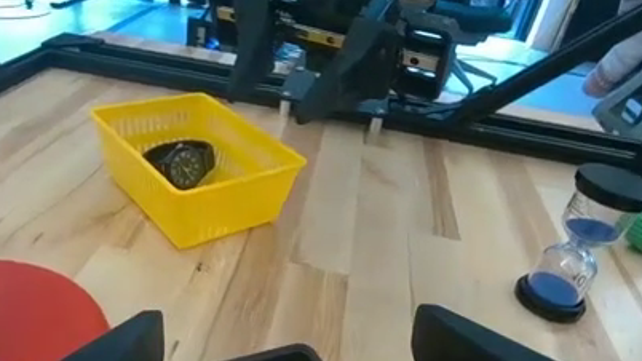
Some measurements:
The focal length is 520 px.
If the arm swaps the places of the black round cap located at (558,313) and the black wristwatch, which way does the black round cap located at (558,313) travel in the image, right or left? Format: JSON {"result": "left"}
In a horizontally flipped copy of this image, which side of the black wristwatch would the black round cap located at (558,313) be on, right or left? Format: JSON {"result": "left"}
